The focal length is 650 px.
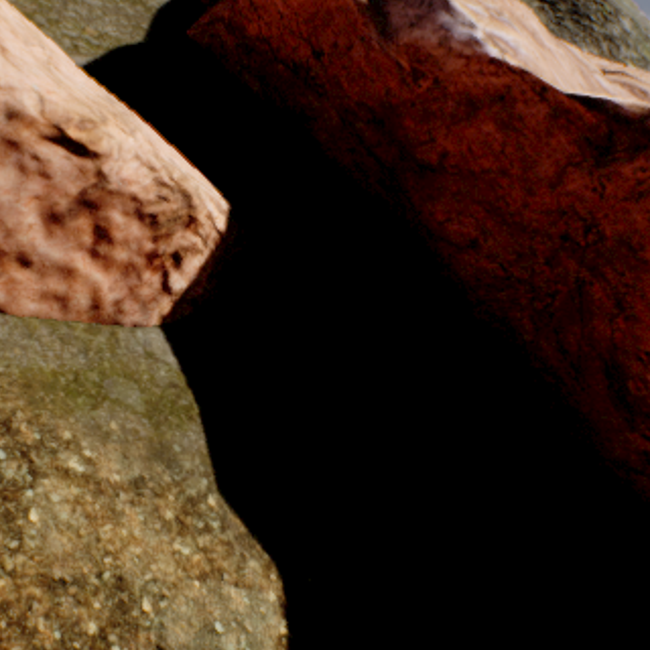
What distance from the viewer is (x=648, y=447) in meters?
16.2

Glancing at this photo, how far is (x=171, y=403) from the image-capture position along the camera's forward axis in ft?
38.9

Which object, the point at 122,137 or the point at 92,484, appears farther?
the point at 122,137

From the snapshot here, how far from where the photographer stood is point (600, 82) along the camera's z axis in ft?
73.2

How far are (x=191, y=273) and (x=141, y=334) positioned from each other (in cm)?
175

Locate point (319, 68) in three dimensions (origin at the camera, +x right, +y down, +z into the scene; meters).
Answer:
(-0.28, -7.47, 19.21)

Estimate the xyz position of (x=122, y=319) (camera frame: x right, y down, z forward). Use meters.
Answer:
(-4.04, -0.09, 12.41)

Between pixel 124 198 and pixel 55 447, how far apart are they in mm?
5126

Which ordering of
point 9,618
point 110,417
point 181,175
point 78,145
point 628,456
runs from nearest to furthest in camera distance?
point 9,618 → point 110,417 → point 78,145 → point 181,175 → point 628,456

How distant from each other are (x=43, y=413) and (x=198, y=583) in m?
3.75

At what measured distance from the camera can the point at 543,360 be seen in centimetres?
1816

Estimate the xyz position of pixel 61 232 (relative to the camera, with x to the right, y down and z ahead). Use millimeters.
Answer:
(-4996, -1735, 11707)

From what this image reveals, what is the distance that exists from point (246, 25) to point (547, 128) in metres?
10.1

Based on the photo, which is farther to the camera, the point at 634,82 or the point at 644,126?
the point at 634,82

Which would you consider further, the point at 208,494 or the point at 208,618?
the point at 208,494

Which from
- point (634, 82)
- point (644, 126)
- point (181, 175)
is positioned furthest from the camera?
point (634, 82)

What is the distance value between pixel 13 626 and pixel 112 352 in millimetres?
5133

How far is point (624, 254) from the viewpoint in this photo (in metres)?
15.1

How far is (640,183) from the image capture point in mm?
14419

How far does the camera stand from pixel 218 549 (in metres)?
10.5

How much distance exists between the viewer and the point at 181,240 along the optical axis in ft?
43.2

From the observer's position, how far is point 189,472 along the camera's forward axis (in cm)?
1115

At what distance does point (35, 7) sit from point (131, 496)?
49.9ft
